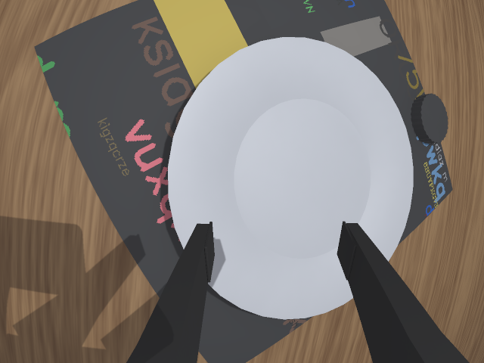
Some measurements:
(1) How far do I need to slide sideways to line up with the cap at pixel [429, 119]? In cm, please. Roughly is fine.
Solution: 18cm to the right
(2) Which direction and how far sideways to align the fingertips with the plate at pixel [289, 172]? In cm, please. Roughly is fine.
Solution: 2cm to the right
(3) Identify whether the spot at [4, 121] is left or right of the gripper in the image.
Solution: left
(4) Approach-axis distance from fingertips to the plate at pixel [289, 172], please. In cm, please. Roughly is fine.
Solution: approximately 12cm
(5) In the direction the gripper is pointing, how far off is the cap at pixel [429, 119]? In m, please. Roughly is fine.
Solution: approximately 0.19m
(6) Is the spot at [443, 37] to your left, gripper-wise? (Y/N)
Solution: N
